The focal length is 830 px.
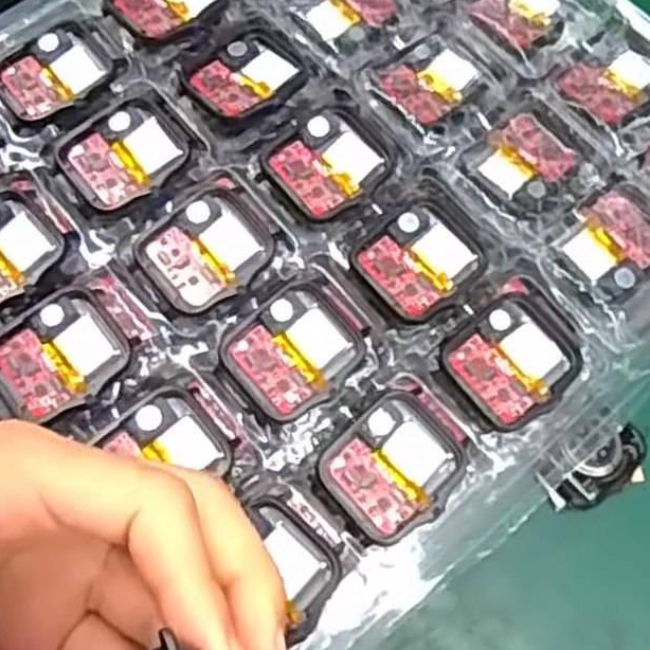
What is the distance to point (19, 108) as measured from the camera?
313mm

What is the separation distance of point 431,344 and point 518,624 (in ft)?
0.38

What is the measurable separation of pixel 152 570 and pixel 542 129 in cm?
22.6

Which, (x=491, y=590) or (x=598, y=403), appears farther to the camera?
(x=491, y=590)

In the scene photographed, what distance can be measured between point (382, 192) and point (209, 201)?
0.06 metres

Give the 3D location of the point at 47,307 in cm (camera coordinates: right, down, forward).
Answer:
(-9.5, -0.6, 28.4)

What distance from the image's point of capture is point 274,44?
1.054ft

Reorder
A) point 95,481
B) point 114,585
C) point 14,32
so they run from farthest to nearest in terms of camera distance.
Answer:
1. point 14,32
2. point 114,585
3. point 95,481

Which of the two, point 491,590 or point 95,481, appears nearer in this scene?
point 95,481

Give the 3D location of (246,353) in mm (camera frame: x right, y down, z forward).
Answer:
(-27, 9, 284)

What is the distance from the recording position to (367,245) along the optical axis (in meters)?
0.30

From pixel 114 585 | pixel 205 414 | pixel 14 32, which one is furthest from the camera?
pixel 14 32

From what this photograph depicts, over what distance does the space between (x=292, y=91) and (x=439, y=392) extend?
0.13 metres

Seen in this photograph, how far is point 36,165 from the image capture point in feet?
1.00

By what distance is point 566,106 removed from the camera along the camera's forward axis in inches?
12.94

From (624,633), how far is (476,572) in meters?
0.06

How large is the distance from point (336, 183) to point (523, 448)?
4.49 inches

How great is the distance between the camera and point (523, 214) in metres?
0.32

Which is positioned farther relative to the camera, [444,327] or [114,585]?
[444,327]

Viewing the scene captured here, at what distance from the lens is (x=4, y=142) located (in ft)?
1.00

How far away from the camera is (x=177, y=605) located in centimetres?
19.1

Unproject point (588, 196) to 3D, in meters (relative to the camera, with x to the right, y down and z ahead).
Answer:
(0.101, -0.050, 0.318)

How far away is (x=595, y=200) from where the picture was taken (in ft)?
1.04
